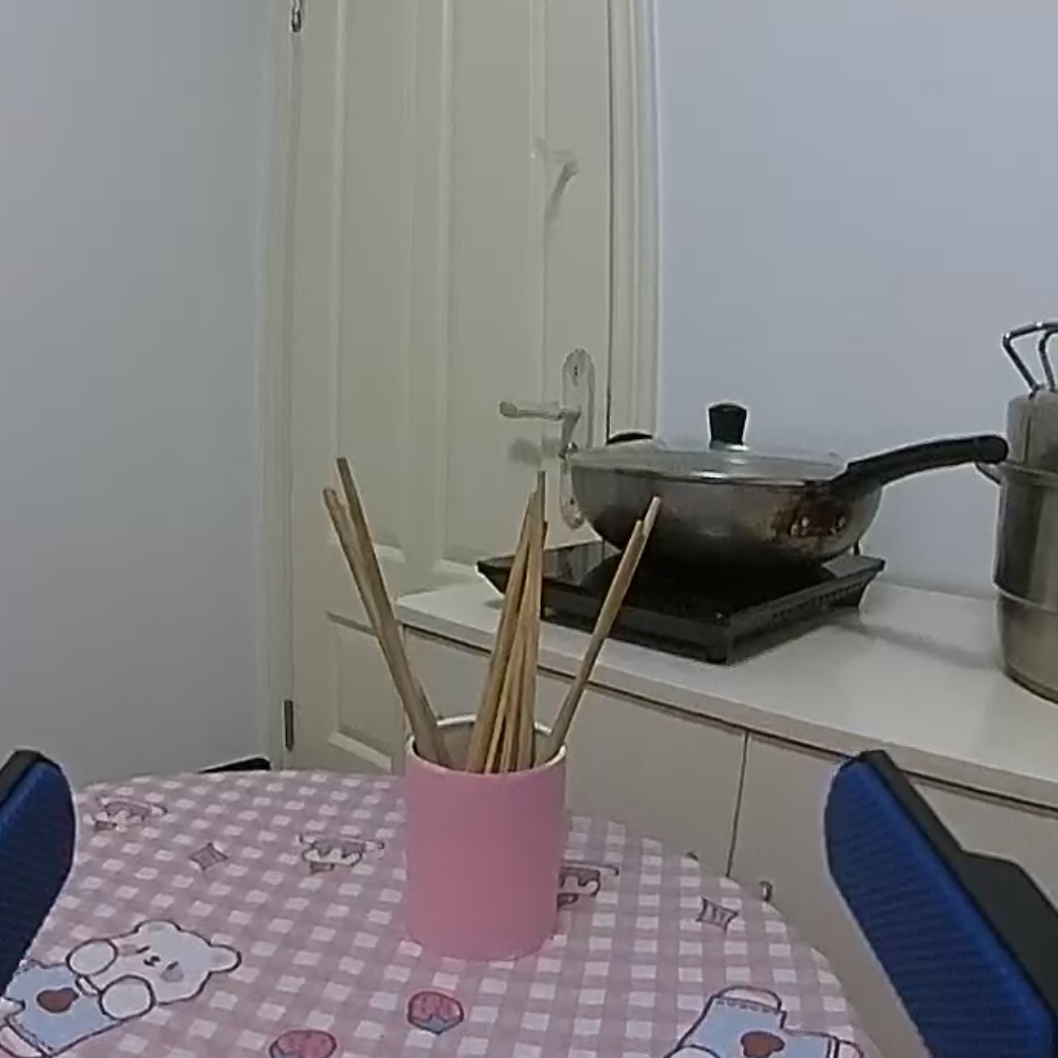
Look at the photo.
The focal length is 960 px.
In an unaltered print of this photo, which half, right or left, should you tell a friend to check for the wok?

right

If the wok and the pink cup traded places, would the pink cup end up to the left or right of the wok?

right

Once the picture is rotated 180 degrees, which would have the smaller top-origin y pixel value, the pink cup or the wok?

the pink cup

